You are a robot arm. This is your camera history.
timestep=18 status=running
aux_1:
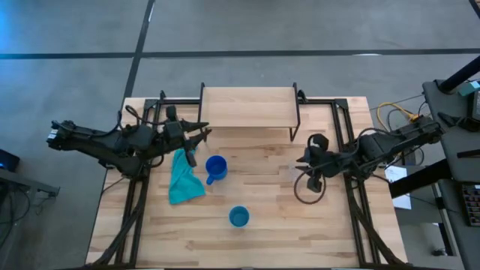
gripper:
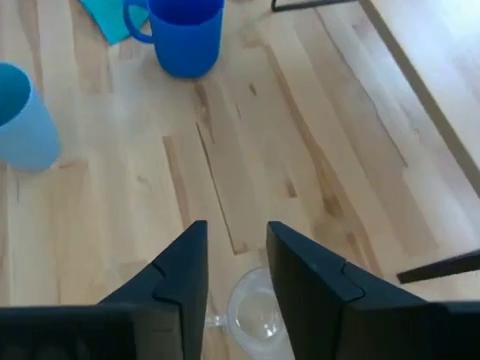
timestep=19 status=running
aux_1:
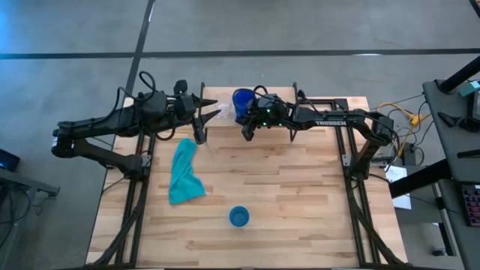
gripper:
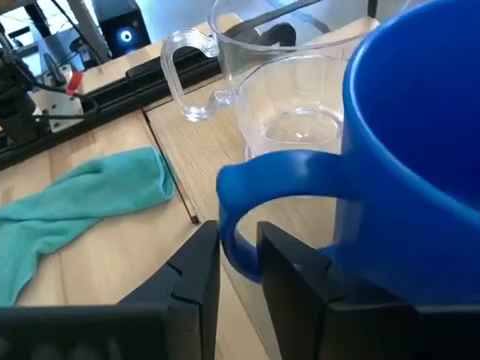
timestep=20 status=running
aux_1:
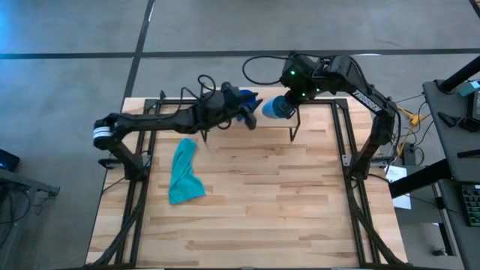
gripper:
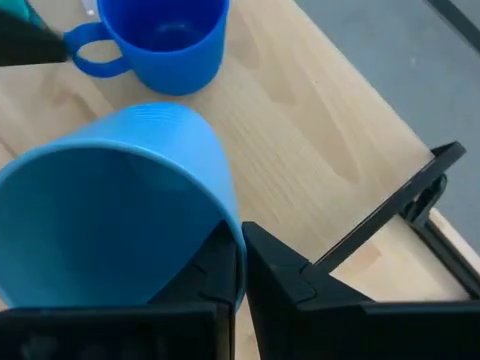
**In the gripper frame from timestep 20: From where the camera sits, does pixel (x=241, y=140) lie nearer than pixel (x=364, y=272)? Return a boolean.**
true

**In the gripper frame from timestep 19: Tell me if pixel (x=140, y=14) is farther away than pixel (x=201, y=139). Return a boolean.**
true

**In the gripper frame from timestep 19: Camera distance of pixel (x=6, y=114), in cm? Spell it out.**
forty-one centimetres

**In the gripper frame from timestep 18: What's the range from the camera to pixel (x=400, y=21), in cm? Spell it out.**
twenty-nine centimetres

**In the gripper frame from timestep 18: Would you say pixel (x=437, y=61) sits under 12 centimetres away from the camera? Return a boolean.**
false

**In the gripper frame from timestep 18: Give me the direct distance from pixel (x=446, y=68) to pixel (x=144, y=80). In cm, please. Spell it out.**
thirty-two centimetres

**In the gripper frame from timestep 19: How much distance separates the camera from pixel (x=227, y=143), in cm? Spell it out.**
forty-one centimetres

